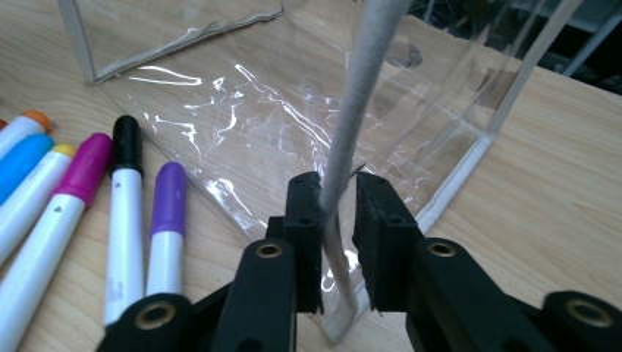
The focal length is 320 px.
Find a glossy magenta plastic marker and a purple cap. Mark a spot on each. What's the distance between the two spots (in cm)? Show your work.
Glossy magenta plastic marker: pixel (31, 272), depth ≈ 13.4 cm
Purple cap: pixel (167, 216), depth ≈ 15.8 cm
Difference in the image plane ≈ 5.1 cm
Depth difference = 15.8 − 13.4 = 2.4 cm
Distance = √(difference in the image plane² + depth difference²) = √(5.1² + 2.4²) = 5.6 cm
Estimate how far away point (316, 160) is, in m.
0.21
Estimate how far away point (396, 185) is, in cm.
21.1
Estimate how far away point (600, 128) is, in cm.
28.5
